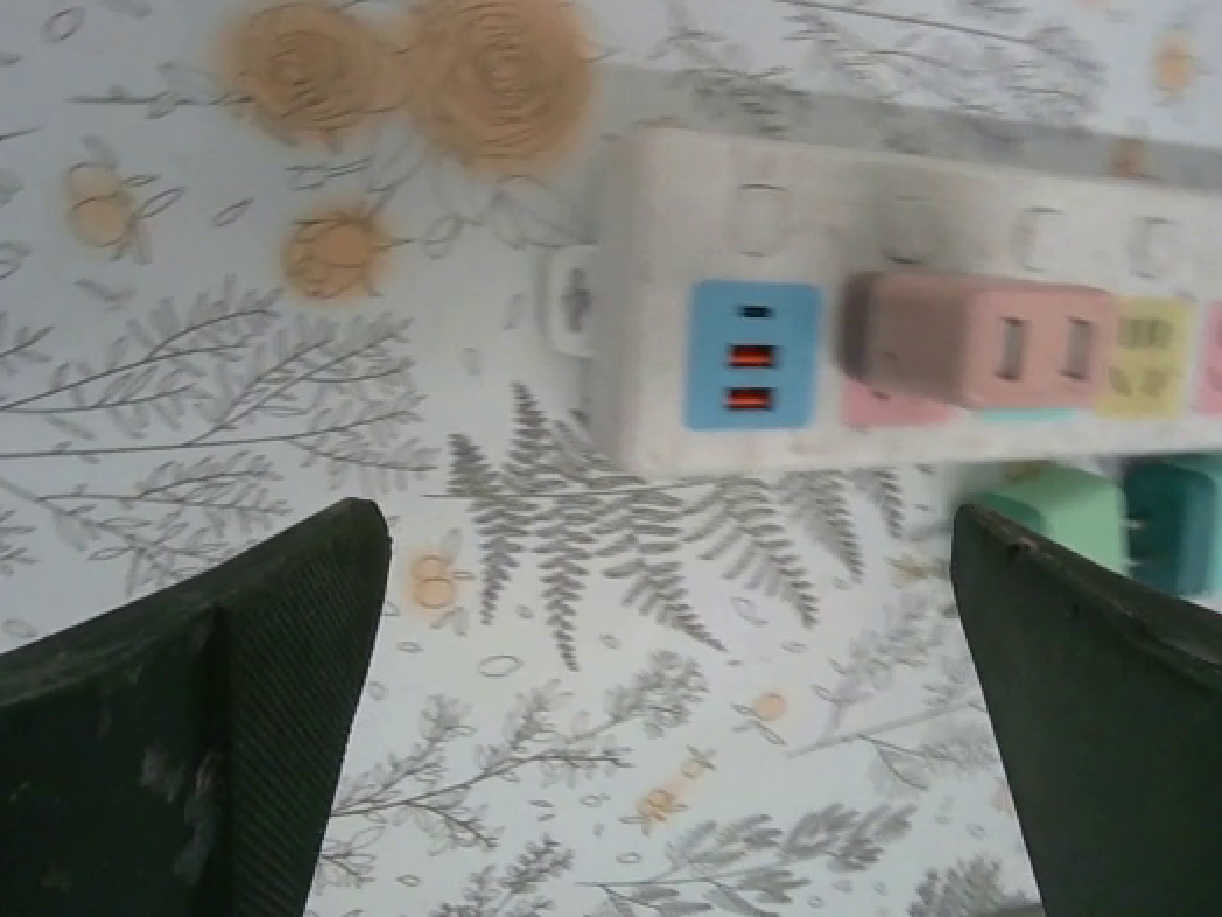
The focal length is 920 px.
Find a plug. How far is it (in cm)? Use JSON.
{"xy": [975, 341], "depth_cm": 18.0}
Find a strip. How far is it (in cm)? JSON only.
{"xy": [691, 253], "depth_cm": 20.3}
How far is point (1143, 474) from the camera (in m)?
0.30
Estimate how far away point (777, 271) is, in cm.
21.2
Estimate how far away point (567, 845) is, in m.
0.25
